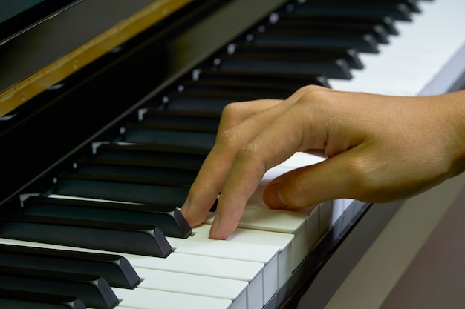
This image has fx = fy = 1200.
Query: The black piano key at pixel <111, 213> — real length?
Result: approx. 8.2 cm
Query: What depth would a depth sensor at the camera report for the white piano key at pixel <235, 253>?
Result: approx. 57.1 cm
